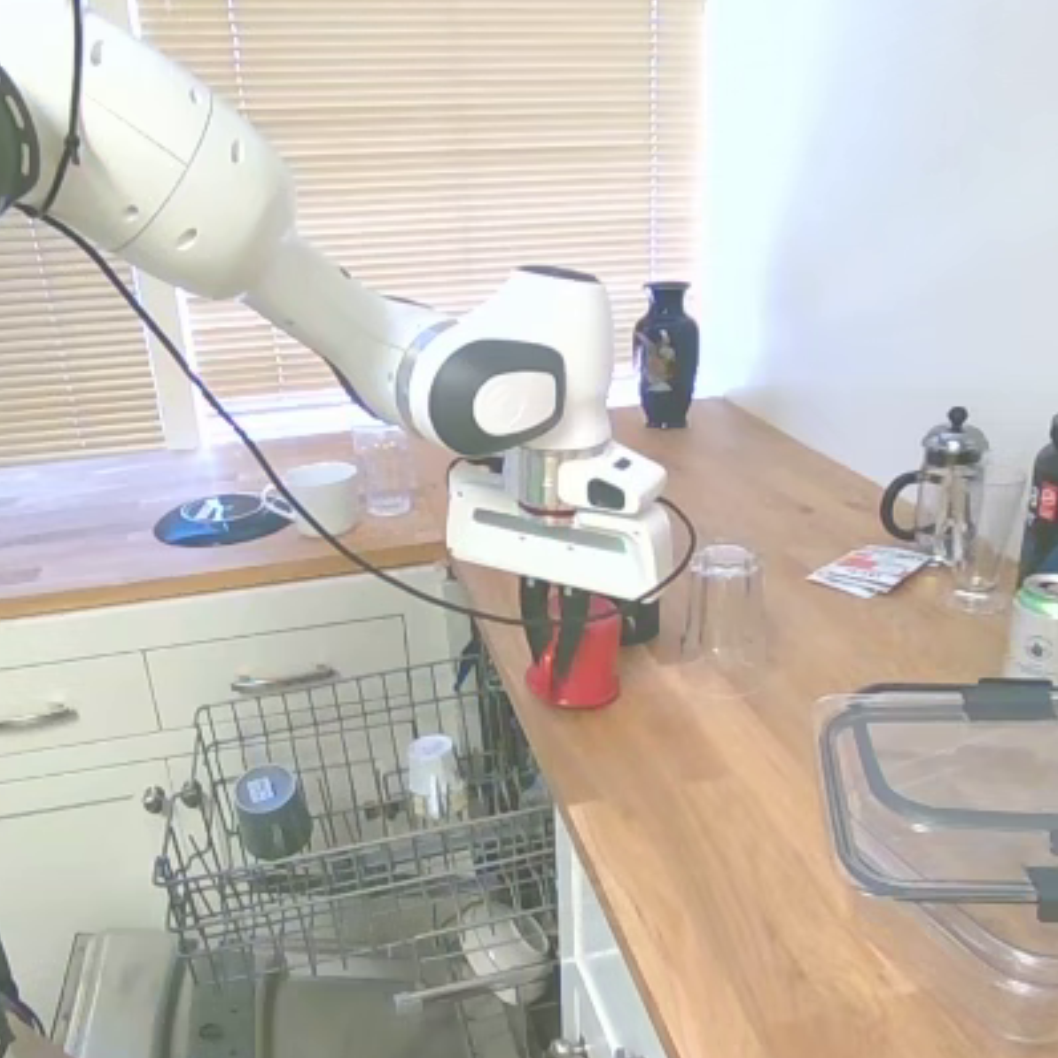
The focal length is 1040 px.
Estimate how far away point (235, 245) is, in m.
0.591
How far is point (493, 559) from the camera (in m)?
0.894
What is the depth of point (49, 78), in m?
0.512
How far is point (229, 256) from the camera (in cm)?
59.5
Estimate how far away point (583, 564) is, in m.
0.849
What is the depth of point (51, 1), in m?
0.518
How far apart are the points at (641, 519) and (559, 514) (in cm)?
6.9
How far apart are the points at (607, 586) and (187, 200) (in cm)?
43.5
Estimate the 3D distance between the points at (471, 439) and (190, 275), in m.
0.221
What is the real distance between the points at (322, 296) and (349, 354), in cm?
5.2
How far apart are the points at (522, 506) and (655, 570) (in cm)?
12.0
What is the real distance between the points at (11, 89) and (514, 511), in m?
0.480
